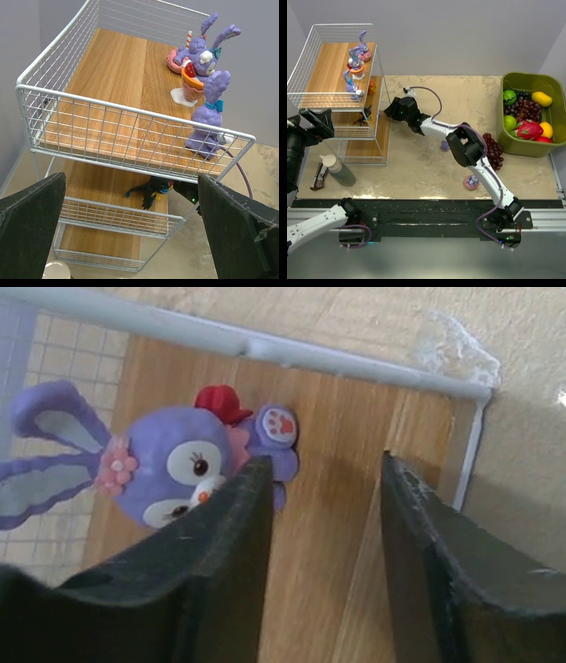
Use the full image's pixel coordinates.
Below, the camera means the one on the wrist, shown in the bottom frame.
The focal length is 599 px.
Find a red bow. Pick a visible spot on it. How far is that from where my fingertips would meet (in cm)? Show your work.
Where the fingertips would meet: at (323, 468), depth ≈ 14.9 cm
Red bow: at (221, 403), depth ≈ 18.0 cm
Forward = object depth − fingertip depth = 18.0 − 14.9 = 3.1 cm
Right of the fingertips ≈ -3.1 cm
Down from the fingertips ≈ -1.6 cm
Total distance = √(forward² + right² + down²) = √(3.1² + (-3.1)² + (-1.6)²) = 4.7 cm
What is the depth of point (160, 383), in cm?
25.8
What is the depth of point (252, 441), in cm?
17.9
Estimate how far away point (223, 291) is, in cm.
25.3
